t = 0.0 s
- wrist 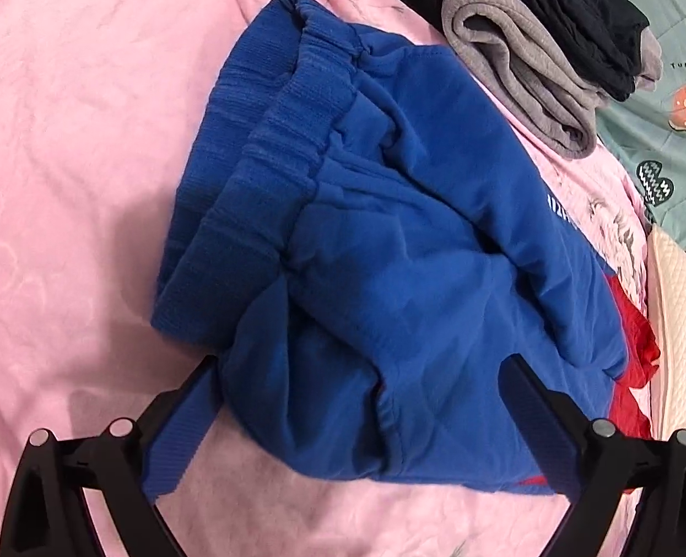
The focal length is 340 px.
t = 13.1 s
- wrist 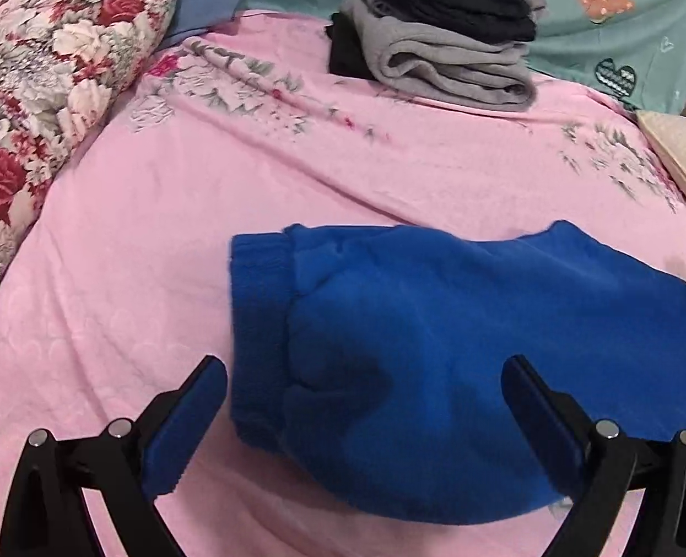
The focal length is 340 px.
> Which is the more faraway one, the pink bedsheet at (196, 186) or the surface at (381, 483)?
The pink bedsheet at (196, 186).
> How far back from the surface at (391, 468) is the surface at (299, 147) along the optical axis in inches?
6.6 inches.
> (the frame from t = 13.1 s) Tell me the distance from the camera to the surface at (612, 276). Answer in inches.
8.2 inches.
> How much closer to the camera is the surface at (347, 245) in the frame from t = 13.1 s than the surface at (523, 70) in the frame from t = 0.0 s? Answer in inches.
2.7 inches.
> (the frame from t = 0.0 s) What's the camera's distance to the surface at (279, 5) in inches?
5.6 inches.
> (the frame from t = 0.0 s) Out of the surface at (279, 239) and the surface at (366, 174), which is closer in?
The surface at (279, 239).
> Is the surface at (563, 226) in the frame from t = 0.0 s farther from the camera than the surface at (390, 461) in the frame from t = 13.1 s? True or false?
True.
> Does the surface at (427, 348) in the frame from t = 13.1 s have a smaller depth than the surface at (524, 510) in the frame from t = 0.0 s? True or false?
True.
